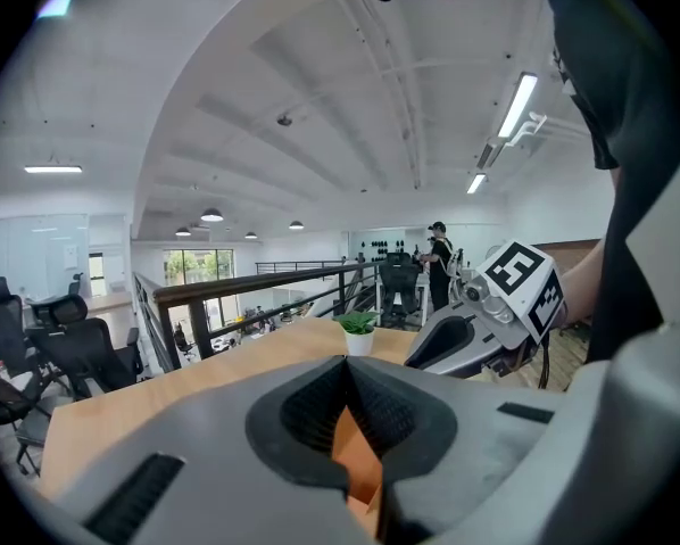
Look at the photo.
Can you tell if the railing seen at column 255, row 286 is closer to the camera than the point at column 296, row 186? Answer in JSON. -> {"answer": true}
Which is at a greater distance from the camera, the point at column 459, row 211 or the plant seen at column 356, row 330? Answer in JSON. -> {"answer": "point at column 459, row 211"}
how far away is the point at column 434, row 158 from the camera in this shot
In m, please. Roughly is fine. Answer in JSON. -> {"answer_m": 3.5}
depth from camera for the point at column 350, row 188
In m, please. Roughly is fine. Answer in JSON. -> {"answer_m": 5.7}
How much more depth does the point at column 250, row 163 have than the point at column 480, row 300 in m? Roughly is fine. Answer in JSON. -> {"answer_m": 3.5}
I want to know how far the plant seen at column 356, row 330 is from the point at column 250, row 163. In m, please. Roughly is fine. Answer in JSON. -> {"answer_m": 4.9}
